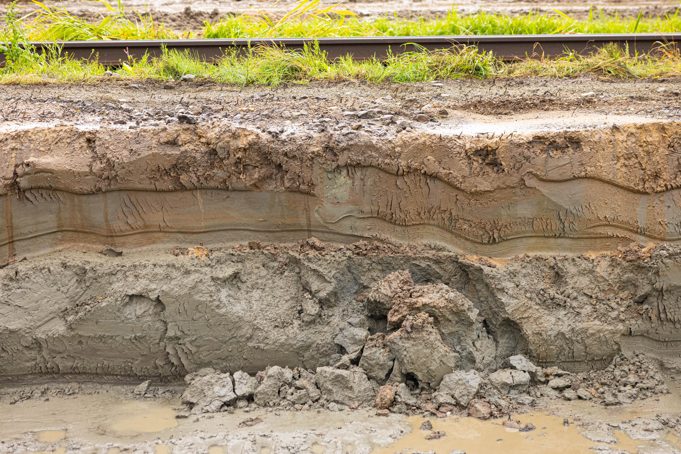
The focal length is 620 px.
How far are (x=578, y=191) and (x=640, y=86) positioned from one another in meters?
1.88

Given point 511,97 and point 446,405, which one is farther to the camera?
point 511,97

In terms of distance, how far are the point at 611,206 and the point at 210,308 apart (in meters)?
2.19

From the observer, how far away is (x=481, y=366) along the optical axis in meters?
3.29

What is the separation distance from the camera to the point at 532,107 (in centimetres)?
403

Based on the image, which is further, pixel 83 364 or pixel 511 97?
pixel 511 97

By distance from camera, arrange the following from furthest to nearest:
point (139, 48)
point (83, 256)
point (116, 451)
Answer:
1. point (139, 48)
2. point (83, 256)
3. point (116, 451)

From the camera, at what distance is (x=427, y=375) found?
314 cm

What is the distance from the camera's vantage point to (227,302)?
3.26 m

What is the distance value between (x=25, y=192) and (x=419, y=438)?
234cm

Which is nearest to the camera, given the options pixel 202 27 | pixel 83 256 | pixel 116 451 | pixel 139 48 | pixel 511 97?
pixel 116 451

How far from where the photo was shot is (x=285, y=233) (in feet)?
11.1

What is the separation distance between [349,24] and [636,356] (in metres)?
4.58

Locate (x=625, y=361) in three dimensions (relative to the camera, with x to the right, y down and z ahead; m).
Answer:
(1.51, 0.71, 3.40)

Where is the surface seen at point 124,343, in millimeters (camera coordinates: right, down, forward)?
(-1150, 621, 3276)

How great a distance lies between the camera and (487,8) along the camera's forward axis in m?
10.2

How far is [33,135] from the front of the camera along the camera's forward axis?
321 cm

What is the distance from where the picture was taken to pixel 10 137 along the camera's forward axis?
10.5ft

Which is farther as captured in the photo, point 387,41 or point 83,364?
point 387,41

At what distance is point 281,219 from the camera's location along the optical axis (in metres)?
3.38

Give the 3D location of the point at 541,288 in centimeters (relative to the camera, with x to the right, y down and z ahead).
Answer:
(106, 32, 336)

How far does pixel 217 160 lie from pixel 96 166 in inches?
24.9

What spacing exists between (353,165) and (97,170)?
1.35 metres
